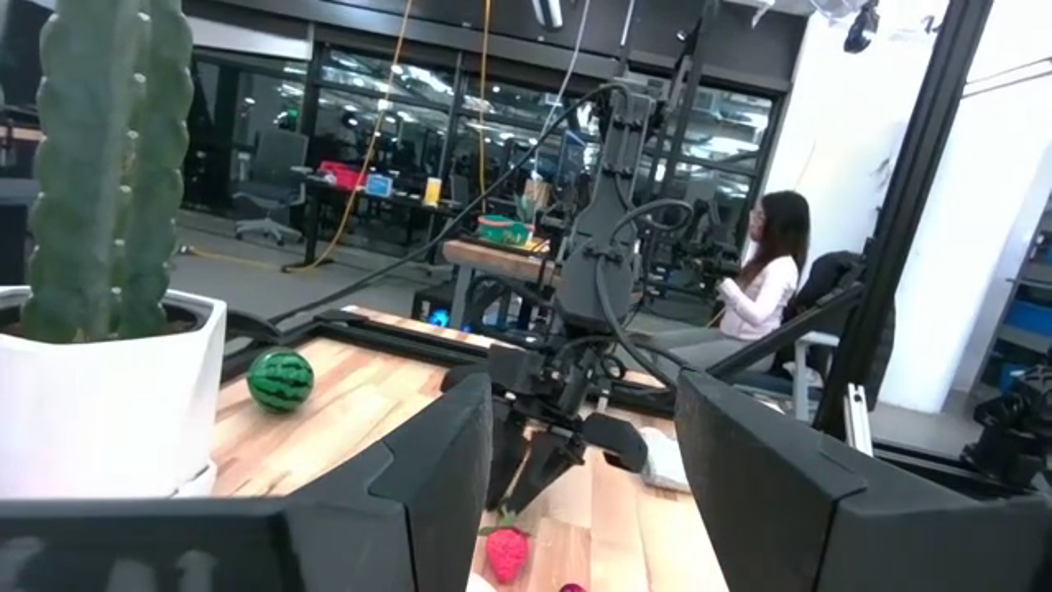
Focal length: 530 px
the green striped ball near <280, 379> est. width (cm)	5.9
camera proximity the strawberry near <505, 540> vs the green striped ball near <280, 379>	strawberry
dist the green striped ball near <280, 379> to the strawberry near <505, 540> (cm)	28.3
